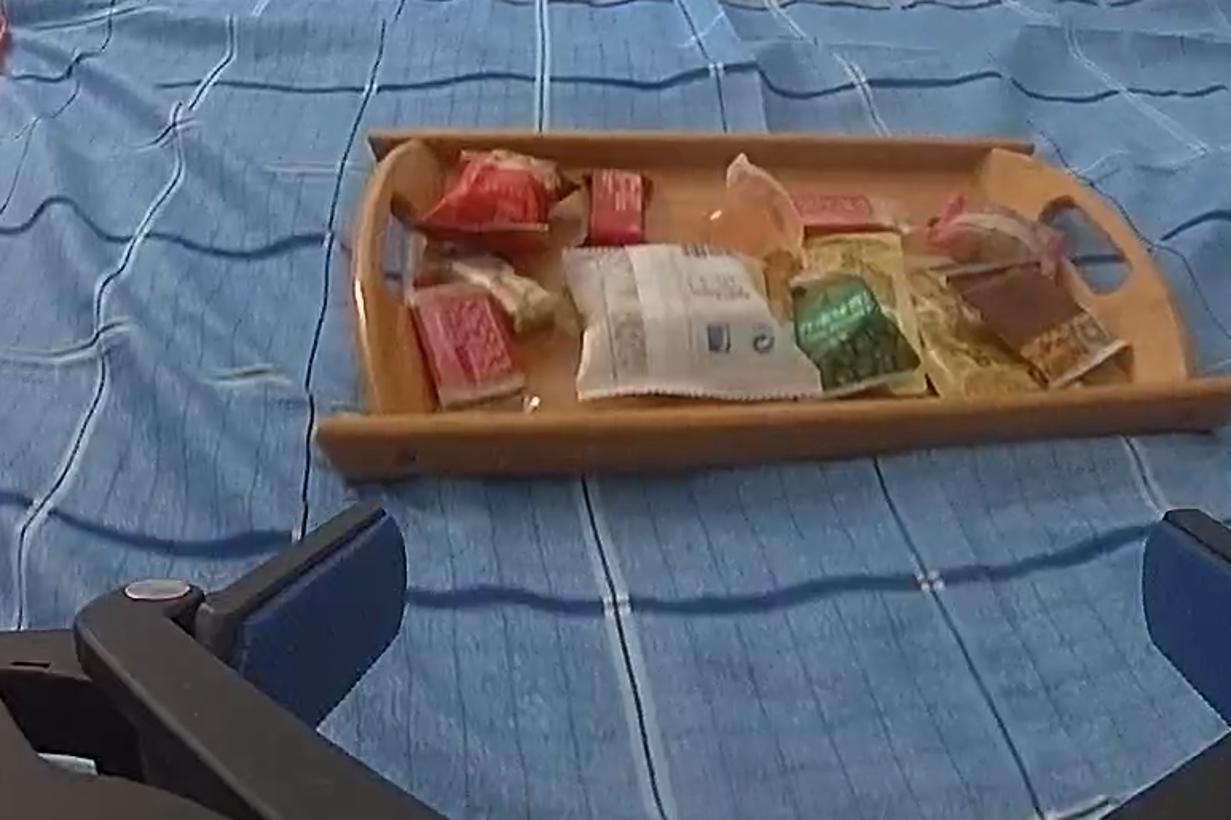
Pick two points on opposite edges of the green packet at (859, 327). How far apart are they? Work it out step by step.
Real span: about 3.9 cm
Edge pixels: (805, 356), (892, 311)
Apparent span = sqrt((892 - 805)^2 + (356 - 311)^2) = 98 px
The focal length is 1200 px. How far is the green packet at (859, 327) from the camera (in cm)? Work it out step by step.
Distance from the camera = focal length * real span / apparent span = 1200 * 3.9 / 98 = 47.8 cm
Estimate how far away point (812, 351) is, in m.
0.482
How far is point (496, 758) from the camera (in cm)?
30.7
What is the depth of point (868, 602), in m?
0.382
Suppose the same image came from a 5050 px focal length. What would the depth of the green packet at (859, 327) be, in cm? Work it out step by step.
Distance from the camera = focal length * real span / apparent span = 5050 * 3.9 / 98 = 201.0 cm
